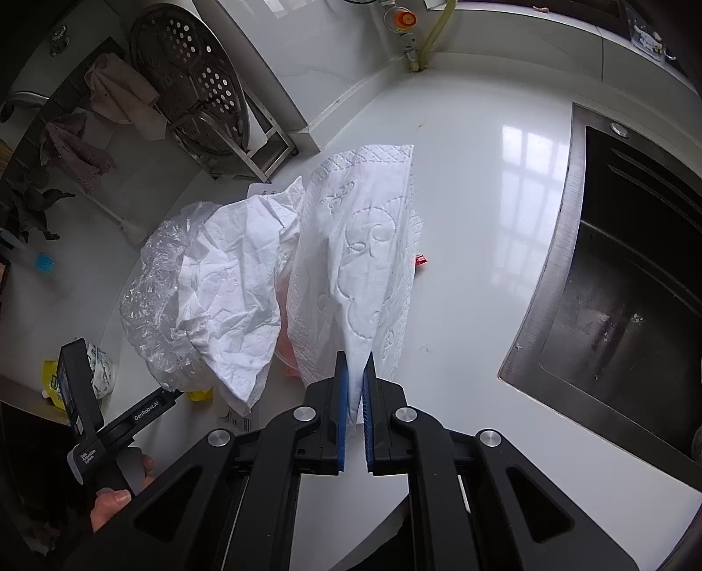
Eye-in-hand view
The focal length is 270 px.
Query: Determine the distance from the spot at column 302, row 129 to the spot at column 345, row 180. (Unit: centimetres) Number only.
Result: 28.1
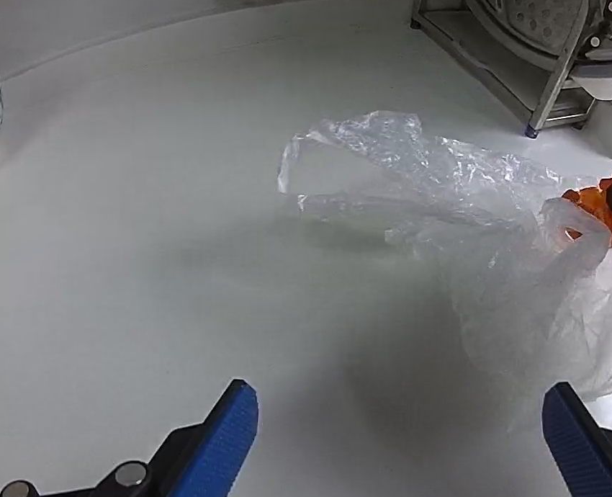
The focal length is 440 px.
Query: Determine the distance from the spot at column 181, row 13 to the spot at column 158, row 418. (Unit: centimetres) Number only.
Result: 35.8
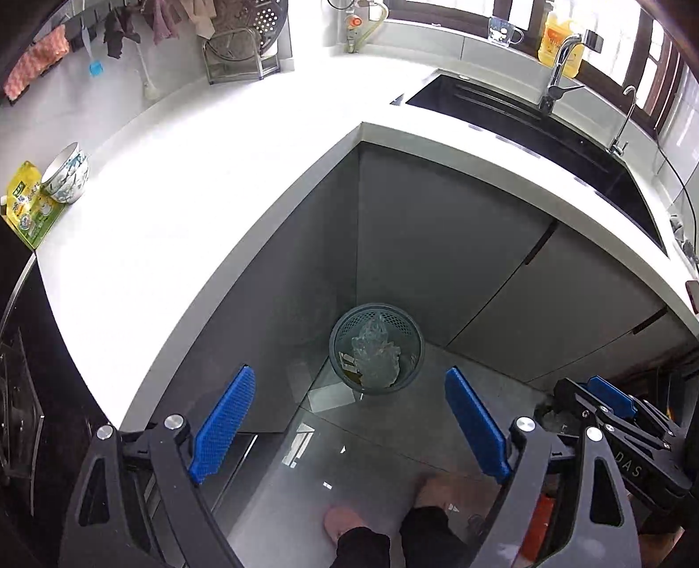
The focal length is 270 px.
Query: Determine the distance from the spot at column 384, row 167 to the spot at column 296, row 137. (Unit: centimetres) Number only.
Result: 16.7
